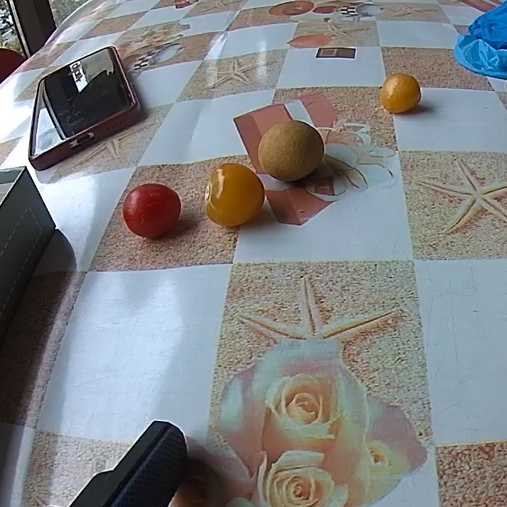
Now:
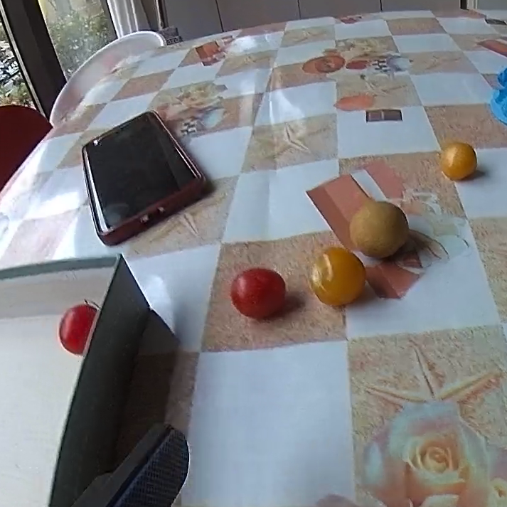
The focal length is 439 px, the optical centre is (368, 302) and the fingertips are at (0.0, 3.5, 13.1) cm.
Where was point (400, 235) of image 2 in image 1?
[310, 158]
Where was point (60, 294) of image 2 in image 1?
out of view
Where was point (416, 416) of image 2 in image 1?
[289, 353]
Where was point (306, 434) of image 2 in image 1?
[168, 363]
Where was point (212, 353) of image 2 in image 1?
[98, 272]
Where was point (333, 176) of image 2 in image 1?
[264, 105]
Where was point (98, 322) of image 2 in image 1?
out of view
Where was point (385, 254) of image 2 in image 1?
[293, 178]
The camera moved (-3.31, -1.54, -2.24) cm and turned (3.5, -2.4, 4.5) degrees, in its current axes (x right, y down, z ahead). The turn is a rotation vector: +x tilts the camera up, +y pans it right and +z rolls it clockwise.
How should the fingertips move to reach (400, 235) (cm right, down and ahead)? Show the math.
Same point in image 1: (310, 158)
Lens distortion: small
Corrected for the turn = (310, 158) rotated by (-3.5, 2.4, -4.5) degrees = (320, 192)
Disparity in x = 320 - 400 = -80 px
Pixels from centre = 320 - 368 = -48 px
Depth = (focal length * move right - pixels from centre * move ahead) / disparity = (439 * (-3.31) - (-48) * (-2.24)) / (-80) = (-1453.09 - 107.52) / (-80) = -1560.61 / (-80) = 19.5 cm
Right of the camera = (x - centre x) * depth / focal length = (400 - 368) * 19.5 / 439 = 1.4 cm
Down from the camera = (y - centre y) * depth / focal length = (235 - 302) * 19.5 / 439 = -3.0 cm
From the fingertips = (right, down, depth) - fingertips = (1.4, -3.0, 19.5) - (0.0, 3.5, 13.1) = (1.4, -6.5, 6.4) cm
Between the fingers? no
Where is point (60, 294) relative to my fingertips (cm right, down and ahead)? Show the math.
Same point in image 1: out of view, so can't triangulate
Depth by eye ≈ 17.9 cm
Right of the camera ≈ -15.2 cm
Down from the camera ≈ -0.4 cm
From the fingertips = (right, down, depth) - fingertips = (-15.2, -0.4, 17.9) - (0.0, 3.5, 13.1) = (-15.2, -3.9, 4.8) cm
Between the fingers? no
